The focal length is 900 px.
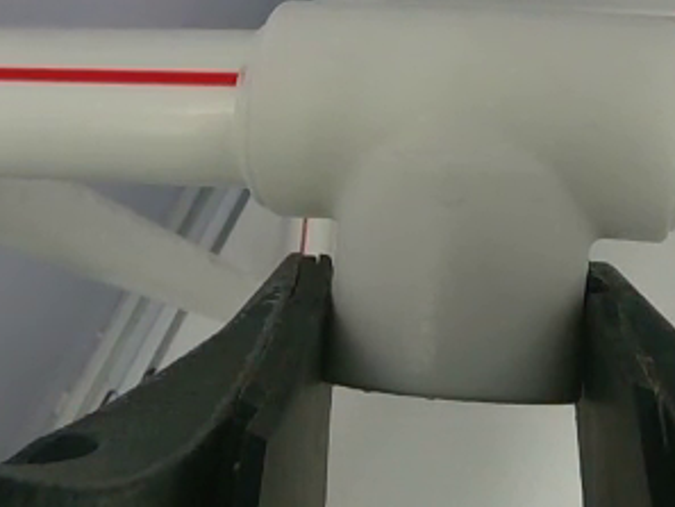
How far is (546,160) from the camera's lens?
0.11m

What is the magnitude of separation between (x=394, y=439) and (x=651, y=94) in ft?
1.35

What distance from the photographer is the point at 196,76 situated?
0.12m

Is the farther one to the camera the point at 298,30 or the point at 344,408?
the point at 344,408

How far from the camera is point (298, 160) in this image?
0.12 meters

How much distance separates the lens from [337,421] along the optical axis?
0.51 meters

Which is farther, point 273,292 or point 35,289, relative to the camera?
point 35,289

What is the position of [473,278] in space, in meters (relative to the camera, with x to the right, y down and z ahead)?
(0.018, 0.003, 0.116)

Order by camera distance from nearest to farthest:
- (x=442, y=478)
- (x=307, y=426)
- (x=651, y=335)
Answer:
(x=651, y=335) < (x=307, y=426) < (x=442, y=478)

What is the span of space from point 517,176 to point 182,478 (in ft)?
0.19

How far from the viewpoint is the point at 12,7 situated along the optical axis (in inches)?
16.04

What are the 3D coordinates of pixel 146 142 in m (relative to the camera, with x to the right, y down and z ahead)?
(-0.026, -0.016, 0.128)

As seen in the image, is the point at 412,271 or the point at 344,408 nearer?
the point at 412,271

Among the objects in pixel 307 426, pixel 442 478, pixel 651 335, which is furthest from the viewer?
pixel 442 478

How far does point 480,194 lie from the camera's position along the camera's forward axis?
11.3cm

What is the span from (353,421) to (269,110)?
406 mm

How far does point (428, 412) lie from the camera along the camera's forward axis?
49.8cm

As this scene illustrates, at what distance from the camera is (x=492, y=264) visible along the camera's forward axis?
115 millimetres

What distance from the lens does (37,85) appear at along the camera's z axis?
0.13 meters

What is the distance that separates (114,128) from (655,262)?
16.17 inches

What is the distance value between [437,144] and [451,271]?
0.02 metres

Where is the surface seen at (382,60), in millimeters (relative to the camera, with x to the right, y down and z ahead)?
(6, -25, 114)
